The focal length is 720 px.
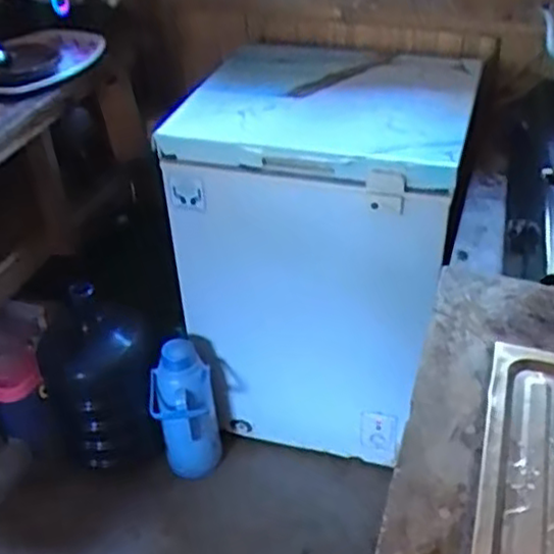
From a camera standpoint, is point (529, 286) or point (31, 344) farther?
point (31, 344)

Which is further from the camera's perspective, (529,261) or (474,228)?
(474,228)

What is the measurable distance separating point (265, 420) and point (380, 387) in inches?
12.80

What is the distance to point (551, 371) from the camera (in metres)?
0.83

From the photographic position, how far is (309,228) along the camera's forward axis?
1.53m

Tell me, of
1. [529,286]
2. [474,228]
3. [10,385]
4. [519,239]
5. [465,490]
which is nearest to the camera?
[465,490]

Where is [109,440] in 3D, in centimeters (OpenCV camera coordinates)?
(-40.8, 39.9, 175.8)

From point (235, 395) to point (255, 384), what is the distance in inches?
2.36

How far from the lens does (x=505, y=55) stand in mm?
1695

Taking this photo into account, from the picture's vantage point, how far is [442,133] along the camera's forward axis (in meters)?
1.33

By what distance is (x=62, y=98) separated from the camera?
154.5 centimetres

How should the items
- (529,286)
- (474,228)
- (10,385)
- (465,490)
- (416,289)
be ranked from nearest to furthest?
(465,490), (529,286), (474,228), (416,289), (10,385)

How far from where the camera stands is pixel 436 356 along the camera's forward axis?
0.85 metres

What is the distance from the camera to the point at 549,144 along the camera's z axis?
137.3 cm

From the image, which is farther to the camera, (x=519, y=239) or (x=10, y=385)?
(x=10, y=385)

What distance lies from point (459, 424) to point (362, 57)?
124.3 centimetres

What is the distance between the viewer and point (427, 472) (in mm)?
705

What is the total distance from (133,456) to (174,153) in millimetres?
780

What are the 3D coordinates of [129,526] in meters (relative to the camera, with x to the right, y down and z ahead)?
(-0.352, 0.595, 1.704)

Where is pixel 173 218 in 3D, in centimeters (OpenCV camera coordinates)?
(-22.0, -12.4, 155.5)

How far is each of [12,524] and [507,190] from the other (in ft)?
4.43

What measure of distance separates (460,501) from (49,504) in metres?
1.33

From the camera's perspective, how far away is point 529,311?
921mm
